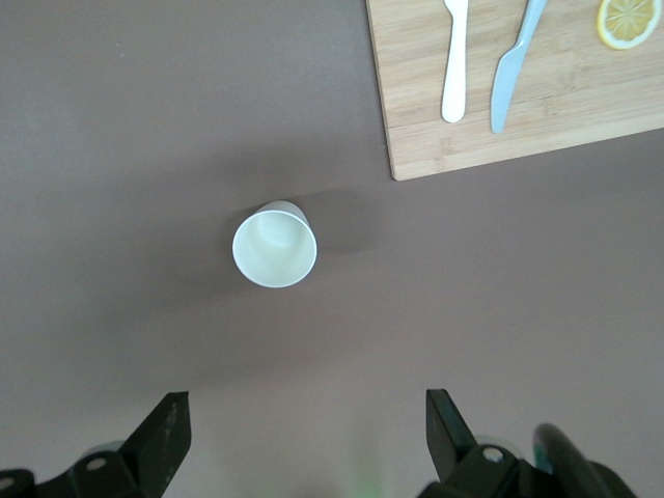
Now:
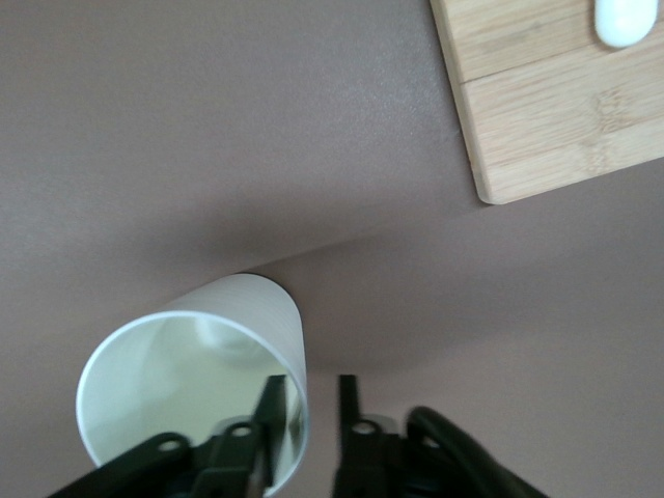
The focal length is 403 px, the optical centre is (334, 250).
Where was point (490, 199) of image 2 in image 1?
[395, 177]
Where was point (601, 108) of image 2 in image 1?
[443, 145]
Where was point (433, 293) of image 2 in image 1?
[368, 217]
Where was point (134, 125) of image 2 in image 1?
[240, 126]
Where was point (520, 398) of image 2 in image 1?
[403, 270]
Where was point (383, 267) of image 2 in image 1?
[347, 203]
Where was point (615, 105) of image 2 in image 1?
[449, 144]
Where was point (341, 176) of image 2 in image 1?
[332, 160]
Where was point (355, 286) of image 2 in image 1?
[333, 211]
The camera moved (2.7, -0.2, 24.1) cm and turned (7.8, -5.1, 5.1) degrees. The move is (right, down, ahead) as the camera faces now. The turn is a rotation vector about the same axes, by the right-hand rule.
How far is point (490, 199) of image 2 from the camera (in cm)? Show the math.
Match in image 1: (395, 177)
Lens distortion: small
Without the rotation = (395, 177) rotated by (-7.8, 5.1, -5.1) degrees = (427, 225)
Parallax in x = 427 − 490 = -63 px
Pixels from centre = 427 − 334 = 93 px
Depth = (focal length × move right − pixels from centre × move ahead) ÷ parallax = (403 × 2.7 − 93 × 24.1) ÷ (-63) = (1088.1 − 2241.3) ÷ (-63) = -1153.2 ÷ (-63) = 18.3 cm
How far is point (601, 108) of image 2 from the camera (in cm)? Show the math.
Match in image 1: (443, 145)
Lens distortion: small
Without the rotation = (443, 145) rotated by (-7.8, 5.1, -5.1) degrees = (471, 189)
Parallax in x = 471 − 601 = -130 px
Pixels from centre = 471 − 334 = 137 px
Depth = (focal length × move right − pixels from centre × move ahead) ÷ parallax = (403 × 2.7 − 137 × 24.1) ÷ (-130) = (1088.1 − 3301.7) ÷ (-130) = -2213.6 ÷ (-130) = 17.0 cm
